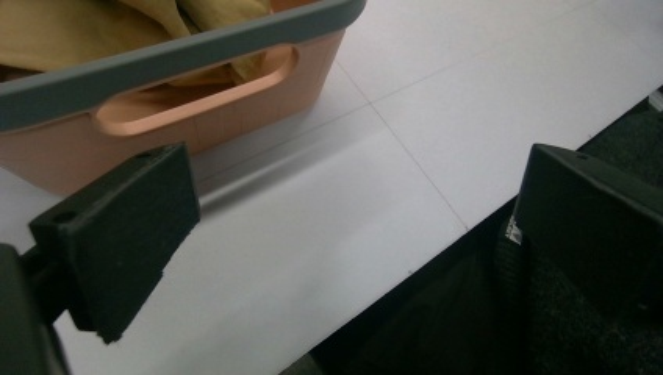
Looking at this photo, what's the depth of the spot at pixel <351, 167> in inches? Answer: 8.4 inches
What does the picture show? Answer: Two black gripper fingers are over a white surface, near a peach-coloured basket with a grey rim that holds yellowish-brown fabric.
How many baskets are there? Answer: Just one
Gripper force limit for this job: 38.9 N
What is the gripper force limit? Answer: 38.9 N
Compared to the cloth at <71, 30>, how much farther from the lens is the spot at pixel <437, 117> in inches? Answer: 2.5 inches
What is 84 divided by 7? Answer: 84 divided by 7 is 12.
